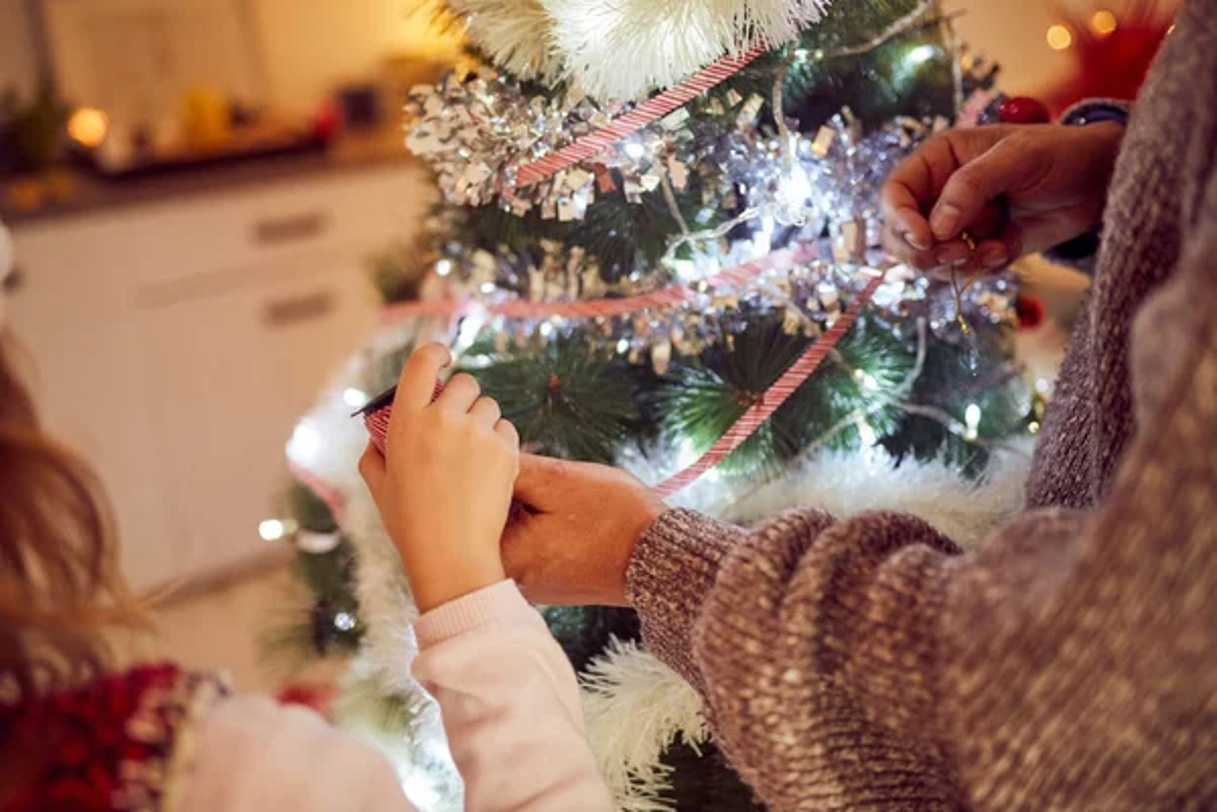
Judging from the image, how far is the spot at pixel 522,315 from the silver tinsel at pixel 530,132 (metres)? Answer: 0.154 m or so.
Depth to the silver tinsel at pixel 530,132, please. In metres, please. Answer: I'd say 1.000 m.
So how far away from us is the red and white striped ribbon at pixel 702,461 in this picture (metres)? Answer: The depth is 1.030 m.
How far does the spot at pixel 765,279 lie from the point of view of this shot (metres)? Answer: Approximately 1.045 m.
